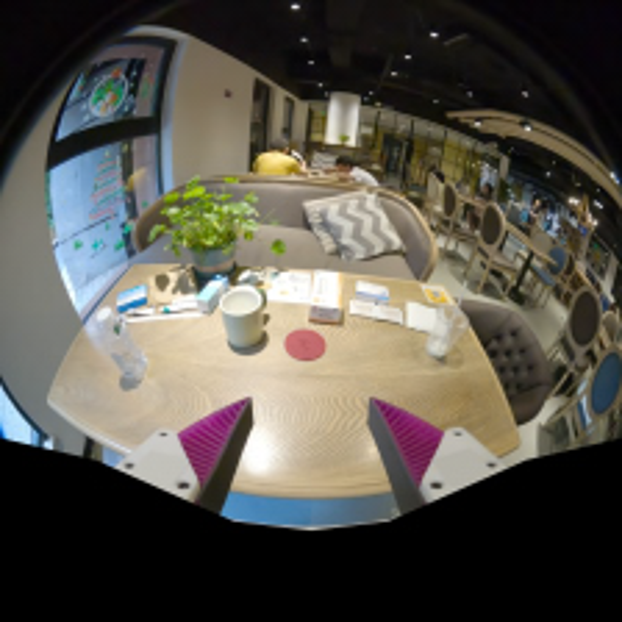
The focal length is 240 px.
1. i need the depth for the chair located at (515, 348)
Give it in mm. Number only.
711
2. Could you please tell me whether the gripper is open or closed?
The gripper is open, with a wide gap between its two fingers.
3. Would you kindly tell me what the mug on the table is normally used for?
It is normally used for drinking beverages such as coffee or tea.
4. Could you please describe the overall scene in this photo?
The photo shows an indoor seating area that looks like a café or restaurant, with a wooden table in front and a cushioned sofa behind it. The table holds a mug, a potted green plant, a round red coaster-like disc, clear containers and various small items. More chairs and a few people can be seen in the background under small ceiling lights.
